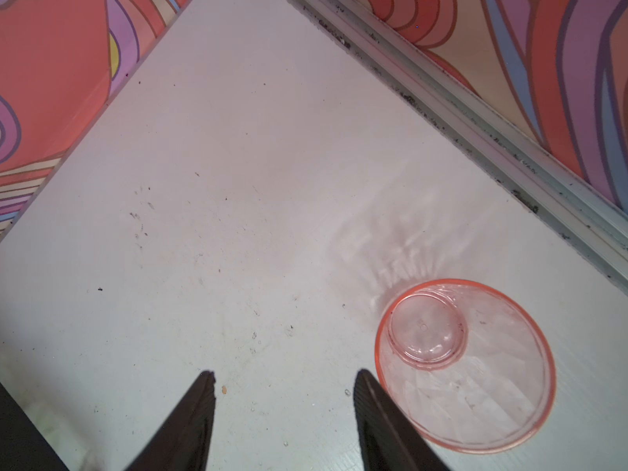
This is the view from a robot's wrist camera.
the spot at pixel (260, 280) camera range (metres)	0.270
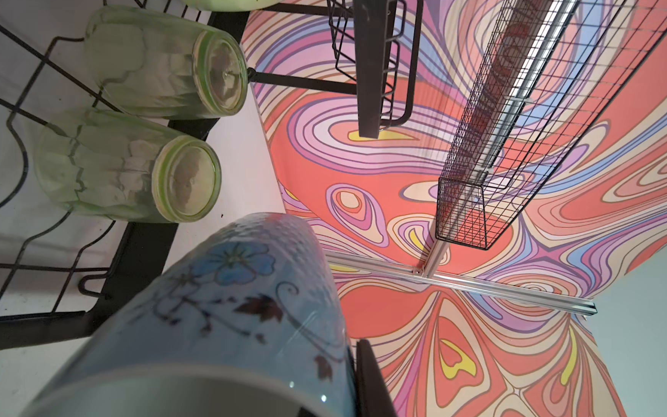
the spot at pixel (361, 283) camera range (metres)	0.843
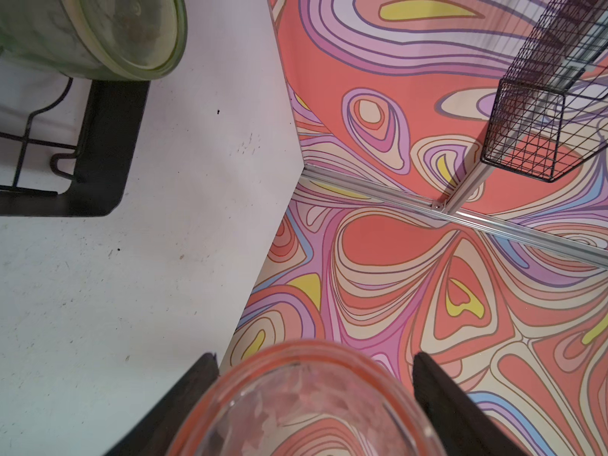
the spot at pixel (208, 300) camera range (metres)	0.489
